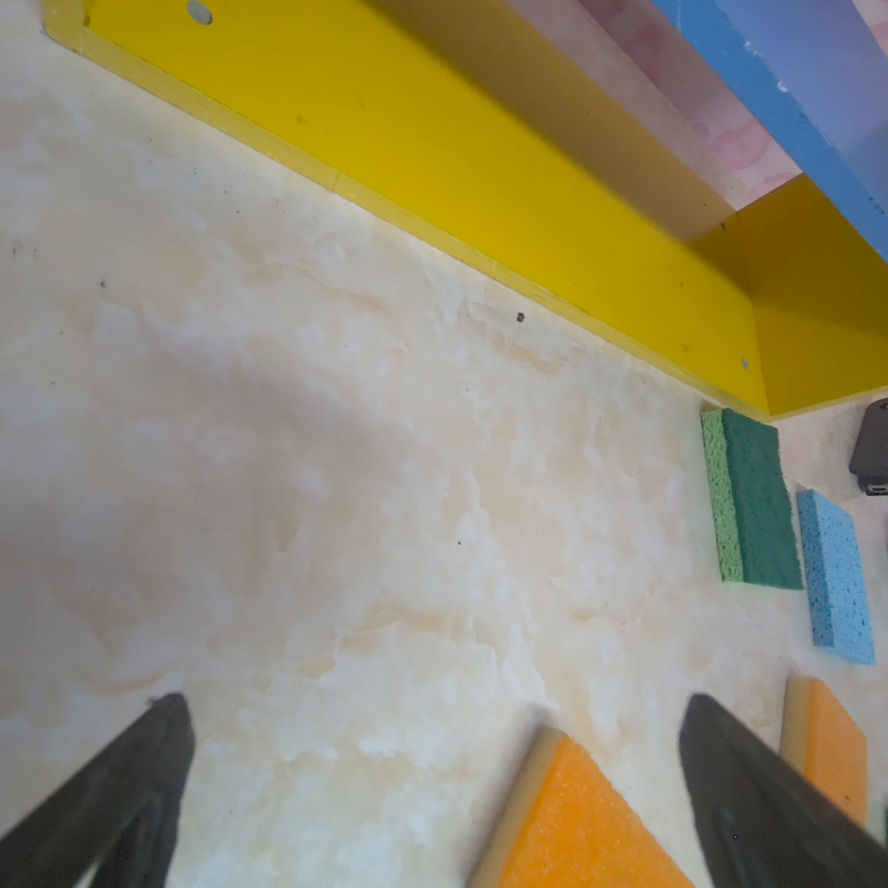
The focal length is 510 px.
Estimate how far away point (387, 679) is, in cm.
19.7
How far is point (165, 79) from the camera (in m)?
0.20
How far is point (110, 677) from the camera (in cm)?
15.0
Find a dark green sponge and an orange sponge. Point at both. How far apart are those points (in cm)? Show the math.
Dark green sponge: at (745, 467), depth ≈ 35.9 cm
Orange sponge: at (825, 747), depth ≈ 32.8 cm
Difference across the image ≈ 17.1 cm
Depth difference = 35.9 - 32.8 = 3.1 cm
Total distance = sqrt(difference across the image^2 + depth difference^2) = sqrt(17.1^2 + 3.1^2) = 17.4 cm
